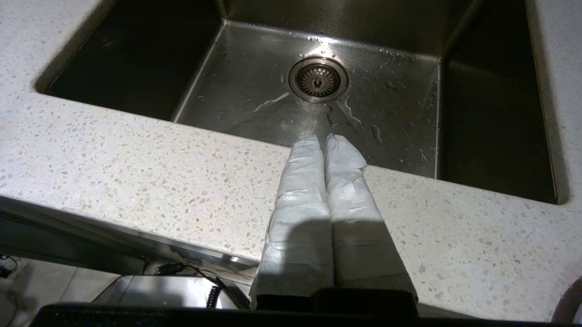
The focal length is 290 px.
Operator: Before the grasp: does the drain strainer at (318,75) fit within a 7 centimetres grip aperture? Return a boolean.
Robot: false
